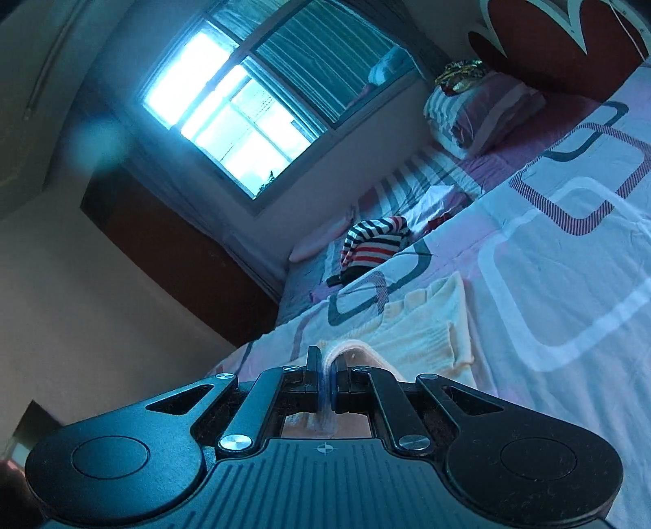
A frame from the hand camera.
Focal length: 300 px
<question>Please report the distance between the lens and the surface at (419, 227).</question>
<answer>1.09 m</answer>
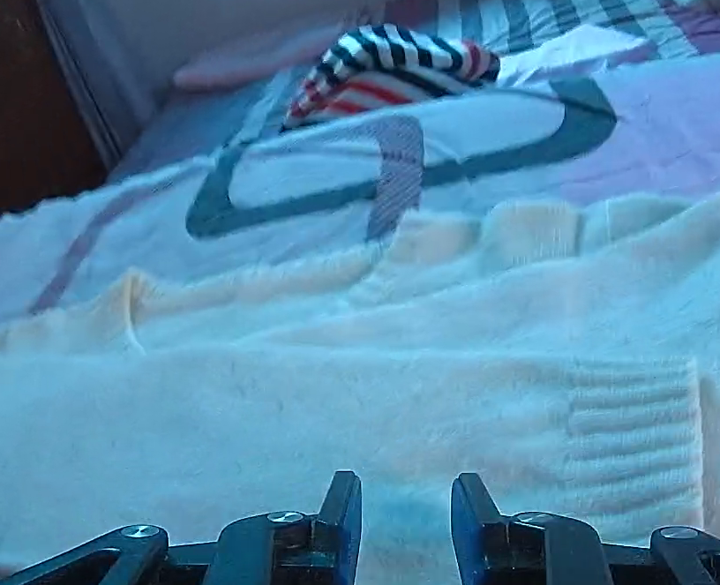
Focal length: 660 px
<question>Please report the distance between the lens and the surface at (421, 348).</question>
<answer>0.23 m</answer>
